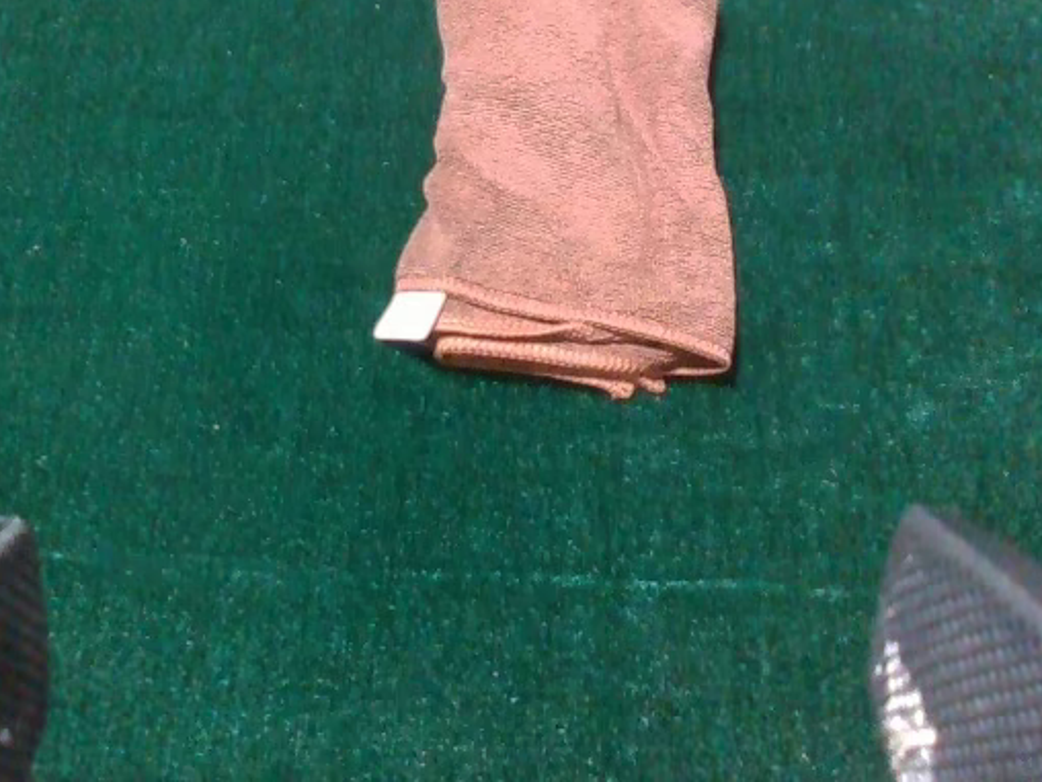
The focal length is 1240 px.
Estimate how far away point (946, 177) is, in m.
0.463
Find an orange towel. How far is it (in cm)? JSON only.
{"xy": [575, 237], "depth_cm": 43.4}
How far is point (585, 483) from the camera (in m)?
0.404
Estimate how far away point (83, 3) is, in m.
0.513
